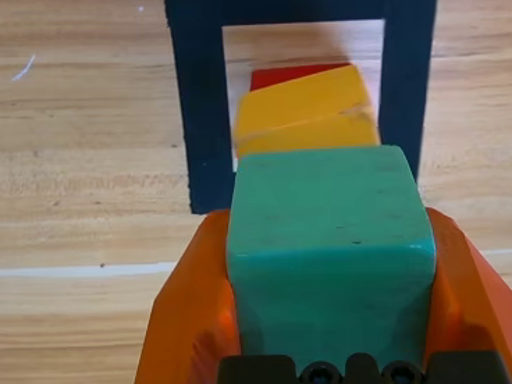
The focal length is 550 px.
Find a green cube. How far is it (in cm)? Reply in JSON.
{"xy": [330, 241], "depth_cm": 10.3}
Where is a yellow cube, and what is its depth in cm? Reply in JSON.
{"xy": [317, 110], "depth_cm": 14.9}
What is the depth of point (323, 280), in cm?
10.5
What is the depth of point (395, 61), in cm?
21.9
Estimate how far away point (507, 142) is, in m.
0.24
